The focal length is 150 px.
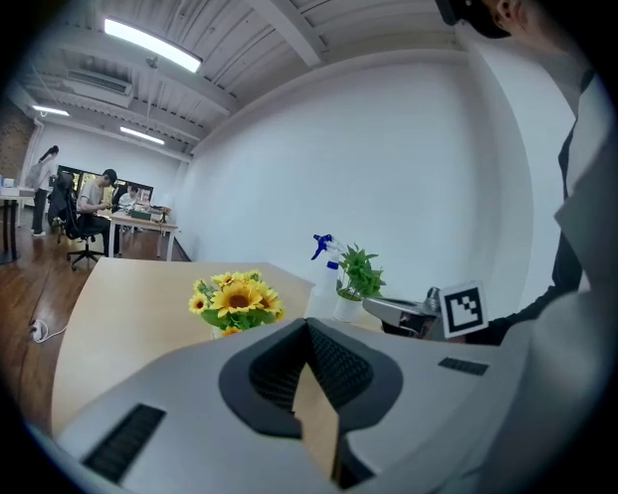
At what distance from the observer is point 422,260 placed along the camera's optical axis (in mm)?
640

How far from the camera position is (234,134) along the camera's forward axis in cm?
191.8

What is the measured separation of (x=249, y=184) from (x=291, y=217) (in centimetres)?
75.8

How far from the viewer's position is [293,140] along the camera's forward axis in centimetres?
118.5

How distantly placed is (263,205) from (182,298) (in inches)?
41.74

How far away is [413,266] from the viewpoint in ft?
2.17

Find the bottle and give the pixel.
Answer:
[324, 279]

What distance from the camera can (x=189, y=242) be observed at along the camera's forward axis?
2.42m

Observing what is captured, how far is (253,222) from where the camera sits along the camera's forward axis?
1.34 metres

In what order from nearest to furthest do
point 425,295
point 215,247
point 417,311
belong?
1. point 417,311
2. point 425,295
3. point 215,247

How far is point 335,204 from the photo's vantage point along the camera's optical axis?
91.5cm

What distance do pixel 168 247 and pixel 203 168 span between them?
1.97m

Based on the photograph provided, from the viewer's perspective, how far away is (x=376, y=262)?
2.505ft

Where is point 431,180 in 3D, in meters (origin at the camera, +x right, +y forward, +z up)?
(0.654, 0.630, 0.353)

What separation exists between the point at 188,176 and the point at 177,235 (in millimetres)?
1676

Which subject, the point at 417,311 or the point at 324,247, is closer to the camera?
the point at 417,311

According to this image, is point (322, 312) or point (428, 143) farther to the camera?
point (428, 143)

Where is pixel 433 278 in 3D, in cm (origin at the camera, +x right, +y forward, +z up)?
(60.3, 60.2, -15.7)
